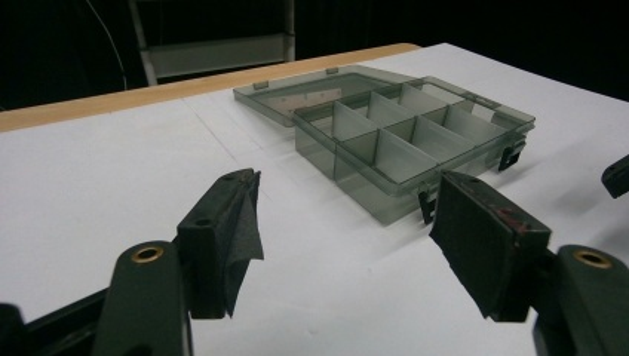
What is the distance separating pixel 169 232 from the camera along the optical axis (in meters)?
0.226

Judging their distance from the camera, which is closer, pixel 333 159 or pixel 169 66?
pixel 333 159

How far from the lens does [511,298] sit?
0.229 feet

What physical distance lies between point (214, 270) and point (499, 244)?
63mm

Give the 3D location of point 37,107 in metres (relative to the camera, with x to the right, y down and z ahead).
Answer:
(-0.344, -0.088, 0.396)

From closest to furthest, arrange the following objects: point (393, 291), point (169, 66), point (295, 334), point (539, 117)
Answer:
point (295, 334) < point (393, 291) < point (539, 117) < point (169, 66)

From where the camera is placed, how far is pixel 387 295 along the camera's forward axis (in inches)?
7.70

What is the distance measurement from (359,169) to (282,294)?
10.1 cm

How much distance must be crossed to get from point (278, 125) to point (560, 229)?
0.900ft

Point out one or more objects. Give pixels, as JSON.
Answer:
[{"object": "compartment box", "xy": [416, 141]}]

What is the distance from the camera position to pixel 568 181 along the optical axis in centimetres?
30.1

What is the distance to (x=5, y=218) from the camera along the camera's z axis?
8.92 inches

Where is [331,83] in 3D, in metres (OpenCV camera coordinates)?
(0.023, -0.134, 0.454)

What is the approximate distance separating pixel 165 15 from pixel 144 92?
1405 millimetres

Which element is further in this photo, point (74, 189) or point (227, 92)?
point (227, 92)

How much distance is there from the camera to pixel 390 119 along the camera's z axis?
0.327 meters

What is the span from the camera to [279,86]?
43.5cm

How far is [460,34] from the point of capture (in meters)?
1.093
